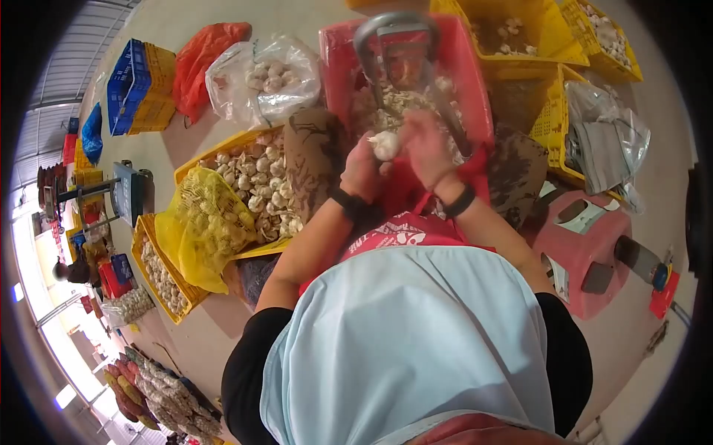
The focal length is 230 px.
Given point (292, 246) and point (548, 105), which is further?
point (548, 105)

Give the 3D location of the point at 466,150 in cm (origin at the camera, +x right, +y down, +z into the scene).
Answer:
(33.2, -21.6, 62.2)

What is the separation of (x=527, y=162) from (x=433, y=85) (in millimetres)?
375

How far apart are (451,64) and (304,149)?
0.565 metres

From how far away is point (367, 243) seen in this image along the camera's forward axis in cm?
34.0

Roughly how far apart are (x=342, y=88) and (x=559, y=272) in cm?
80.0

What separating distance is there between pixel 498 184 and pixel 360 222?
302mm

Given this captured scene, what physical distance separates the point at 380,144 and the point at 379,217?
132 mm

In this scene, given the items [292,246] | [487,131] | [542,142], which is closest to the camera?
[292,246]

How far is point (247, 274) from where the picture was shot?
65.5 centimetres

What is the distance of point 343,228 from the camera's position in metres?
0.369

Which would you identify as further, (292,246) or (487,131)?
(487,131)

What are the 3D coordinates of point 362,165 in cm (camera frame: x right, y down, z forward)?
(0.6, -8.7, 35.2)

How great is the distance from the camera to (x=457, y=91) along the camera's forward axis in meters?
0.575

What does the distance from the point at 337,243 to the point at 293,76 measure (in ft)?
1.384

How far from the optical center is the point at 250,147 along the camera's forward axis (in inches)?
24.80

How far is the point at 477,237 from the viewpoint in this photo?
32.9 cm

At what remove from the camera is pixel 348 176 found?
14.04 inches

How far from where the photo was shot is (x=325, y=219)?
1.148ft

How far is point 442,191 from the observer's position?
0.334 meters

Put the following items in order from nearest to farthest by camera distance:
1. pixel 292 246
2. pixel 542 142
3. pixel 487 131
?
pixel 292 246
pixel 487 131
pixel 542 142

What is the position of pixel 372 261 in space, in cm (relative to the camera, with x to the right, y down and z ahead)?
(1.5, 4.2, 23.1)

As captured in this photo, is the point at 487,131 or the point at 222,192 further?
the point at 222,192
